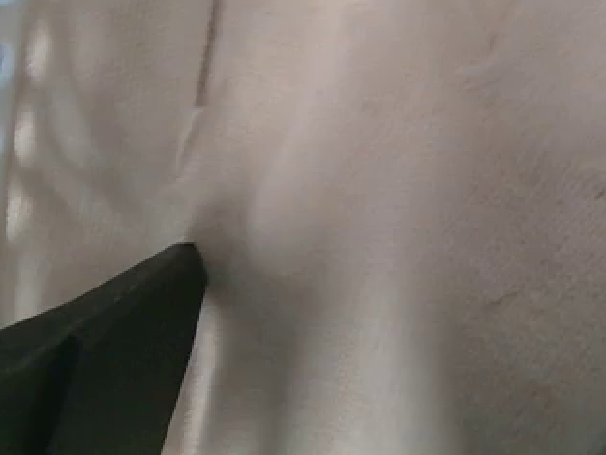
Distance from the point at [535, 244] to the point at [208, 128], in centimeters? Round it.
7 centimeters
For my depth test, please say which of the point at [401, 95] and the point at [221, 188] is the farther object.
the point at [221, 188]
How far is the point at [208, 128] from me, looking through this camera, in centimeters? Round it.
15 centimeters
Please tell me the depth of the point at [320, 161] as seen from the camera. Give it in centimeters. Round it.
15 centimeters
